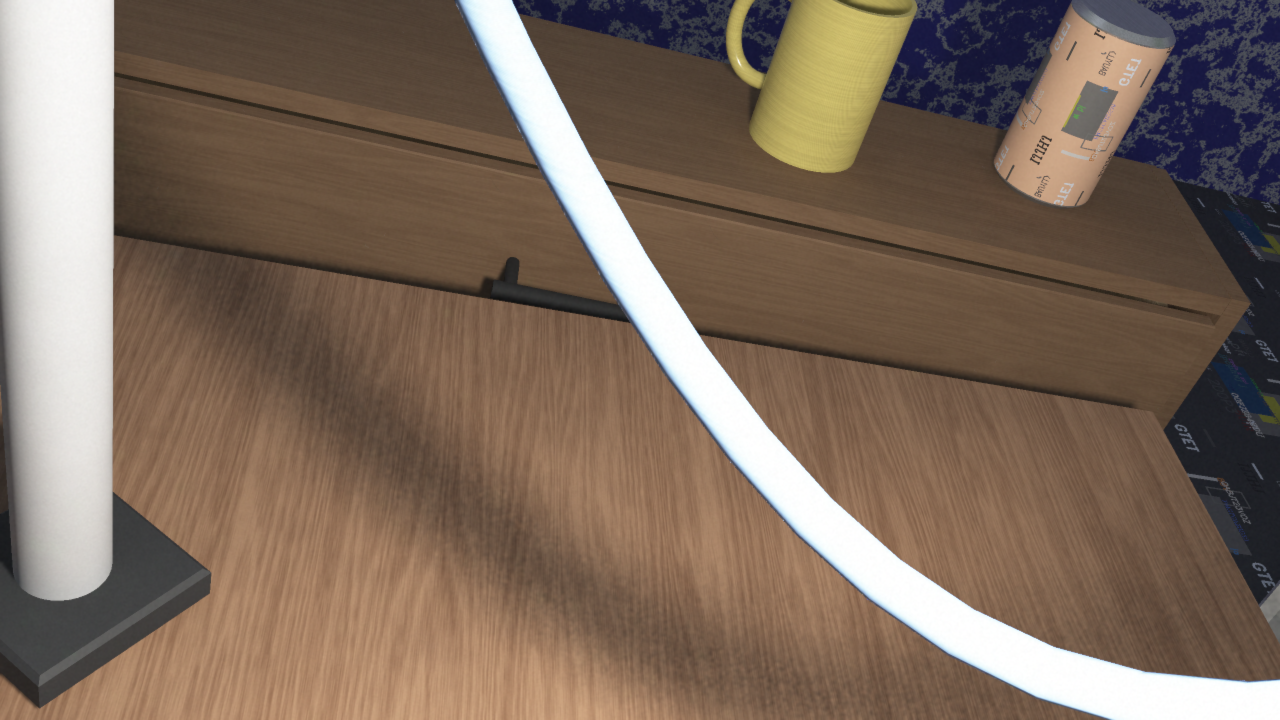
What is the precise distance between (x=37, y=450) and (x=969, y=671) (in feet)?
1.14

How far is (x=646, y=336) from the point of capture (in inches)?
9.13

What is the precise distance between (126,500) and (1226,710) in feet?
1.26

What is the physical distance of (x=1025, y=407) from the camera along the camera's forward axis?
0.66 metres

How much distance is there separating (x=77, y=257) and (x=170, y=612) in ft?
0.48

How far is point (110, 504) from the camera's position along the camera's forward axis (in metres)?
0.40

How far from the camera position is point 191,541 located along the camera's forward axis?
459 mm

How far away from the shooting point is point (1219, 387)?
6.750 ft

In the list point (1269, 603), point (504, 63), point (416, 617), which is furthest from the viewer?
point (1269, 603)

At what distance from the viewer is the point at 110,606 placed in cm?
41.3

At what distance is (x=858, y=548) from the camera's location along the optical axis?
0.23m

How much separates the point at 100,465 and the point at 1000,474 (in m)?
0.40

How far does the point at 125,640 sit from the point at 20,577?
38mm

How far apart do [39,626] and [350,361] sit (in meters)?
0.18

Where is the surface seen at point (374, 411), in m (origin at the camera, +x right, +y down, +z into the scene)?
(-0.111, 0.021, 0.534)

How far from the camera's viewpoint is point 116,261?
0.56 meters

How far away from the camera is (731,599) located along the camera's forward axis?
505 millimetres

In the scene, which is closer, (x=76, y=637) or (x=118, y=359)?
(x=76, y=637)

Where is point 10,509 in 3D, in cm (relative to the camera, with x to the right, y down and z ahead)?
(-19.2, 4.6, 39.2)

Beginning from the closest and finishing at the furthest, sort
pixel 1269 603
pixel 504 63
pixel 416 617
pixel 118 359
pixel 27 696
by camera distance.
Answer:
pixel 504 63 → pixel 27 696 → pixel 416 617 → pixel 118 359 → pixel 1269 603

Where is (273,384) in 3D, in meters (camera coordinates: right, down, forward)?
(-0.152, 0.010, 0.531)

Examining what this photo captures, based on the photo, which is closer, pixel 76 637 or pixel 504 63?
pixel 504 63
